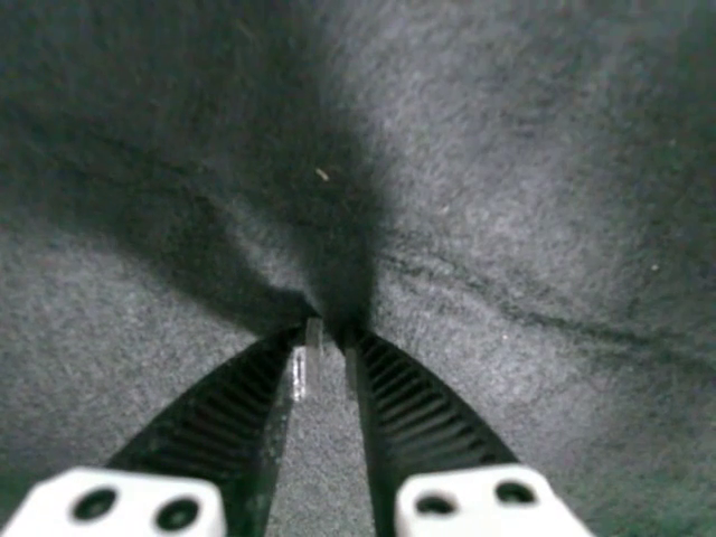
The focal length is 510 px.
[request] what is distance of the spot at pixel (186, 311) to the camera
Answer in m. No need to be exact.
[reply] 0.14 m
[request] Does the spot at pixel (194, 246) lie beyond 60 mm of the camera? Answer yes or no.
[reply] yes
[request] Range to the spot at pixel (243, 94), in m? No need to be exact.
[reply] 0.10 m
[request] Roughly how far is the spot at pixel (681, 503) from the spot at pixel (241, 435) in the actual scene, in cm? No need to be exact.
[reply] 15 cm
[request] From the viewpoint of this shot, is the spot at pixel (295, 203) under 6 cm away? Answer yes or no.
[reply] no
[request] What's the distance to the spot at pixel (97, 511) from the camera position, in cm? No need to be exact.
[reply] 7 cm
